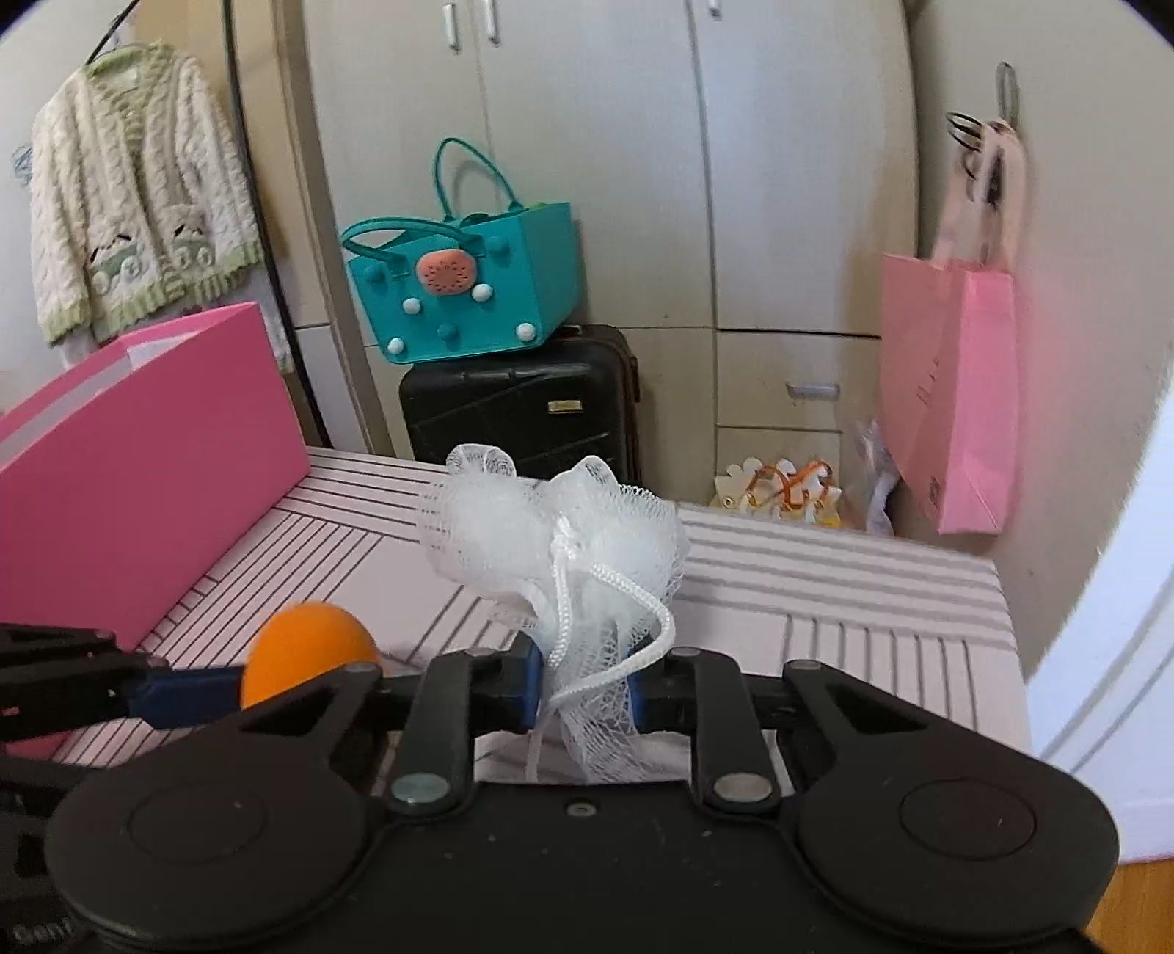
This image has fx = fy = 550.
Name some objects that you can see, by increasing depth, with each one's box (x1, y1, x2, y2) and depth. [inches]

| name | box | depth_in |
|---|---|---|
| pink paper bag | [880, 123, 1026, 534] | 16.9 |
| white cabinet | [693, 0, 916, 335] | 24.4 |
| white cabinet | [474, 0, 712, 328] | 27.5 |
| white cabinet | [305, 0, 498, 230] | 28.1 |
| teal tote bag | [340, 137, 580, 364] | 28.4 |
| black suitcase | [399, 325, 641, 486] | 30.7 |
| clear plastic bag | [844, 419, 900, 536] | 31.8 |
| white cabinet | [716, 332, 879, 431] | 35.4 |
| white cabinet | [717, 427, 842, 481] | 39.7 |
| white cabinet | [624, 328, 715, 503] | 40.1 |

